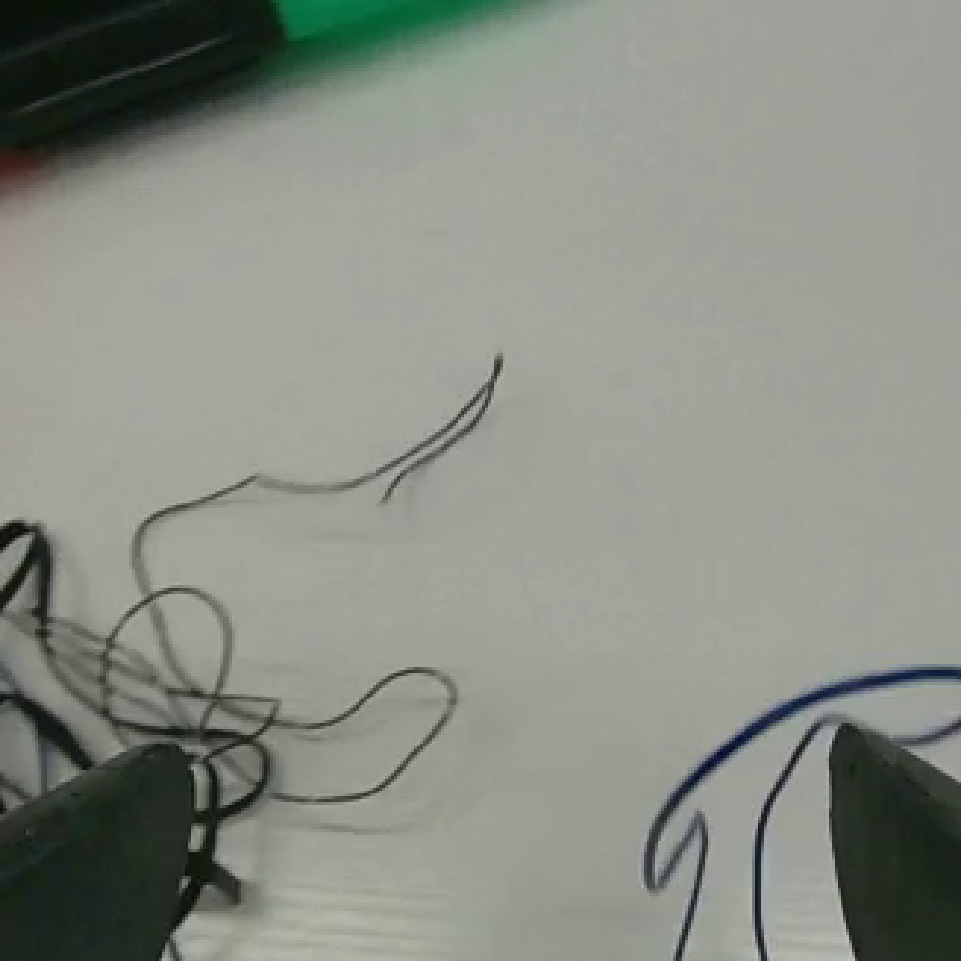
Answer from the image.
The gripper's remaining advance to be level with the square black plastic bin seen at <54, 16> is 366 millimeters.
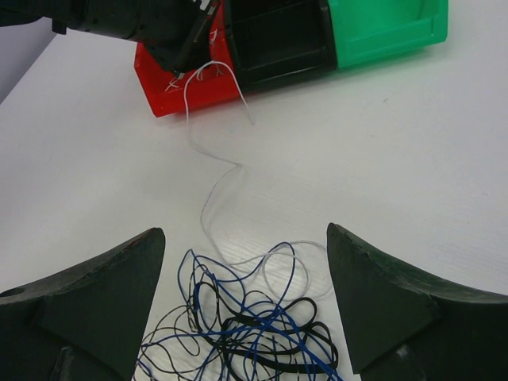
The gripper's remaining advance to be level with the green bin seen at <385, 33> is 278 millimeters.
